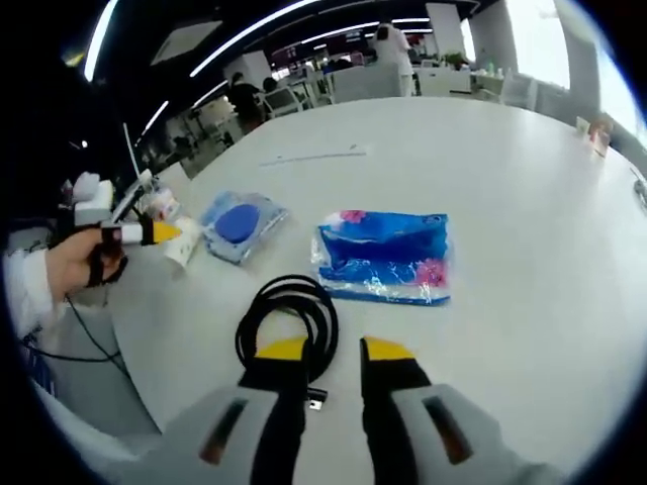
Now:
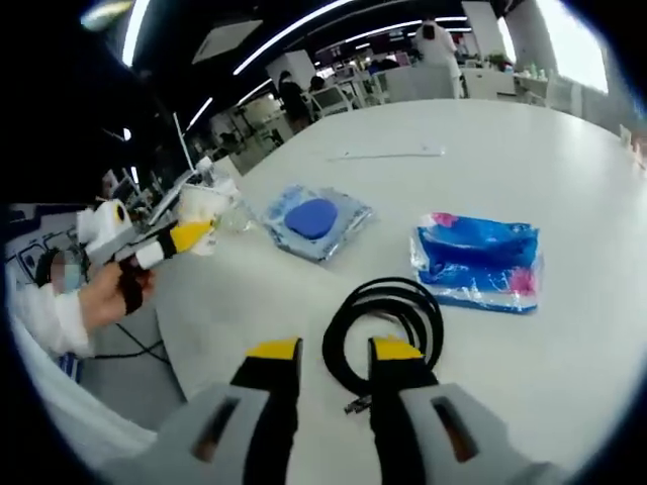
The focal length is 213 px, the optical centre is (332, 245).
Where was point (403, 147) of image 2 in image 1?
[332, 147]
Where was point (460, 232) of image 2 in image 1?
[364, 228]
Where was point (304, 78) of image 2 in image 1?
[259, 79]
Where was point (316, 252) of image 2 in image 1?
[236, 255]
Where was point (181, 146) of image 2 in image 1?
[130, 156]
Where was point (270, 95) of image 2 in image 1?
[225, 97]
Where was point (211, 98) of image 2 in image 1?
[167, 101]
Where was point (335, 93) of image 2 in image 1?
[286, 94]
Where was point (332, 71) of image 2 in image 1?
[287, 71]
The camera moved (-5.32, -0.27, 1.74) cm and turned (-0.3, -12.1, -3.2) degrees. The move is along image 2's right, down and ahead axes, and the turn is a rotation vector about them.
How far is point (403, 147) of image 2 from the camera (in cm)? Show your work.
Match in image 1: (332, 147)
Lens distortion: too large to triangulate
Depth by eye ≈ 42.2 cm
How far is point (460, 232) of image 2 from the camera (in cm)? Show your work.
Match in image 1: (364, 228)
Lens distortion: too large to triangulate
Depth by eye ≈ 19.3 cm
